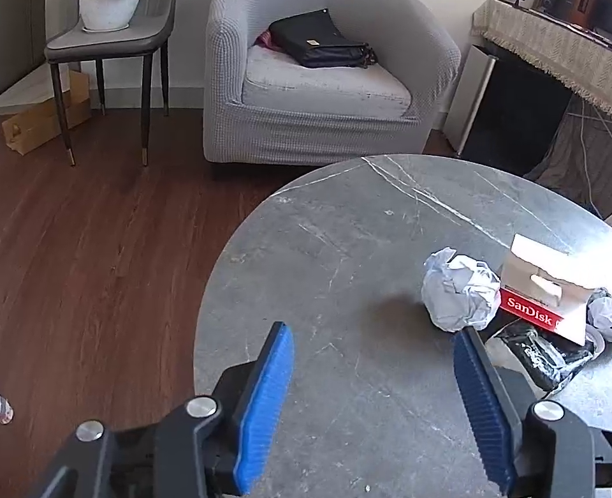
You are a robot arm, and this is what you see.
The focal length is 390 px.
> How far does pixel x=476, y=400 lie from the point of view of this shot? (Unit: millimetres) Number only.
85
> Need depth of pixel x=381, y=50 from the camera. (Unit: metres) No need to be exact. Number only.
1.17
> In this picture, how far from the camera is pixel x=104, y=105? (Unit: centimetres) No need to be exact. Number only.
147
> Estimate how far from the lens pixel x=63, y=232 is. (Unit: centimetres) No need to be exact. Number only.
98
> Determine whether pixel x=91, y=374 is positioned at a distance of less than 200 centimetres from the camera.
yes
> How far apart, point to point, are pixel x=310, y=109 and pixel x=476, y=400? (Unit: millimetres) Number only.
1004
